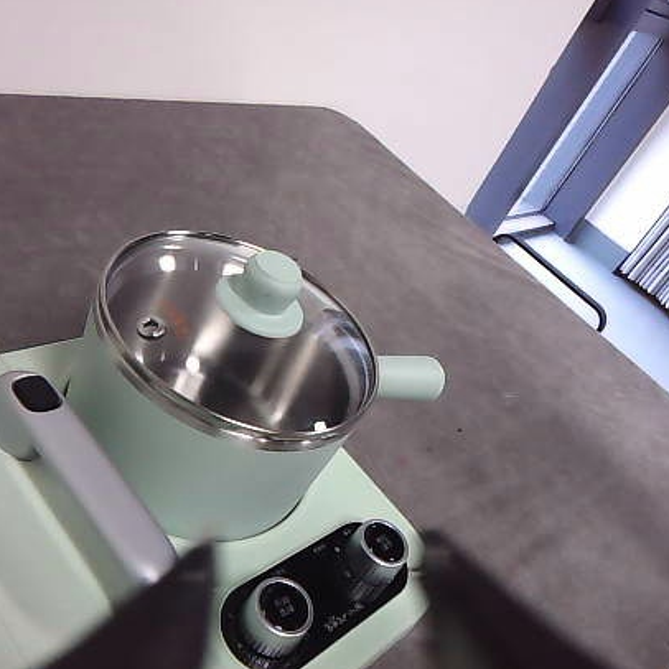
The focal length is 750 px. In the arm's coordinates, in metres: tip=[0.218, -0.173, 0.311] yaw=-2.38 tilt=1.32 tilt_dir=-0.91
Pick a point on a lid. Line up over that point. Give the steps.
Lid: pixel (195, 345)
Where the gripper would land: below the picture
Error right in the picture ≈ -0.020 m
Error up in the picture ≈ 0.227 m
Picture right, in the arm's axes = (cos(yaw), sin(yaw)) = (cos(-2.38), sin(-2.38)) = (-0.724, -0.690)
Picture up, in the arm's axes = (-sin(yaw), cos(yaw)) = (0.690, -0.724)
Move = error right × picture right + error up × picture up = -0.020 × (-0.724, -0.690) + 0.227 × (0.690, -0.724) = (0.171, -0.151) m
Target = tip + move = (0.218, -0.173) + (0.171, -0.151) = (0.389, -0.324) m
Length of the move = √(0.171² + (-0.151)²) = 0.228 m
Lined up before the move (within 0.02 m)? 0.228 ≥ 0.02, so no
